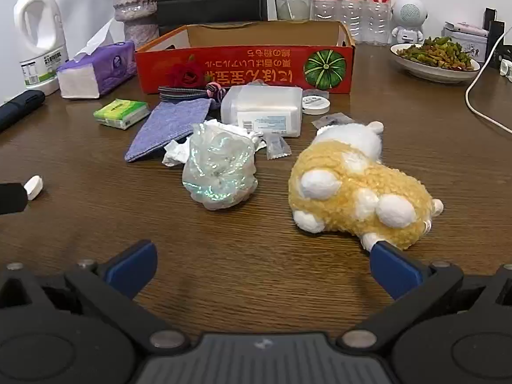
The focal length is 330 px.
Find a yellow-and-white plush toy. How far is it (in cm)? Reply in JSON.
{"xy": [356, 185], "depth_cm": 20.3}
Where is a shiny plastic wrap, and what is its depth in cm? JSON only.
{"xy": [220, 172], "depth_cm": 24.2}
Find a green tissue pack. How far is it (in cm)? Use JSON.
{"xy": [121, 113], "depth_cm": 39.1}
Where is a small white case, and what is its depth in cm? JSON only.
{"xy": [34, 186], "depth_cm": 27.8}
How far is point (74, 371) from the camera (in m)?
0.041
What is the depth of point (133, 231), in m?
0.244
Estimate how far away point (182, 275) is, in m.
0.208
